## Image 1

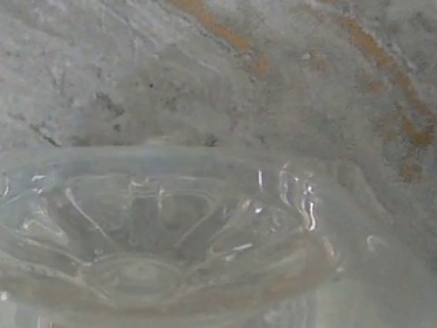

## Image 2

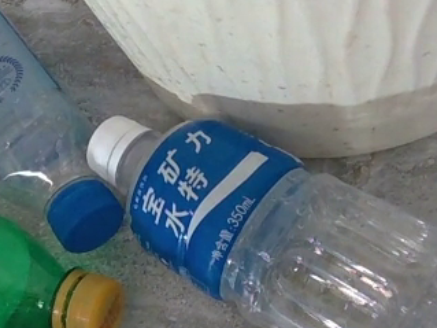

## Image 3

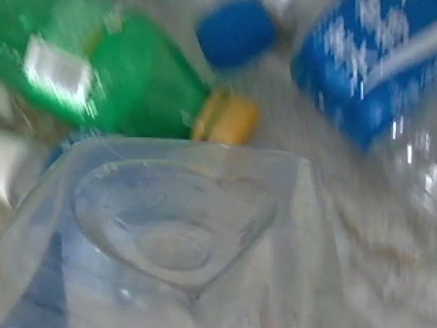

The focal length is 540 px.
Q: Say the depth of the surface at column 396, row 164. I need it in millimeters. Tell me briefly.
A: Looks like 212mm.
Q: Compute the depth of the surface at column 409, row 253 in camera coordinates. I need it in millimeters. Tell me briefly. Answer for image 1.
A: I'd estimate 115mm.
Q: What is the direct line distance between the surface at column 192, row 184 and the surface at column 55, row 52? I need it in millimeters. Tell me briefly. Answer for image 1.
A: That's roughly 34mm.
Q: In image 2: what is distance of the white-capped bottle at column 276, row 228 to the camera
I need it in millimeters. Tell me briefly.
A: Around 183mm.
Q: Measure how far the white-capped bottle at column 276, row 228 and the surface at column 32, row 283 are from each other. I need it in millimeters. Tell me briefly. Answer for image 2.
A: roughly 107mm
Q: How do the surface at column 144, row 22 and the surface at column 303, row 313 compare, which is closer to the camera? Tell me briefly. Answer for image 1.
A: The surface at column 144, row 22 is closest.
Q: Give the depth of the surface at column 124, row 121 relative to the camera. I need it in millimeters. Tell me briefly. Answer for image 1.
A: About 91mm.
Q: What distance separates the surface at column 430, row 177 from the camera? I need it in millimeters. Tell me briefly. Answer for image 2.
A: It's about 243mm away.
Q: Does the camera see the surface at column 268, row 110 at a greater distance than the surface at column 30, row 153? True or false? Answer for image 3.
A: true
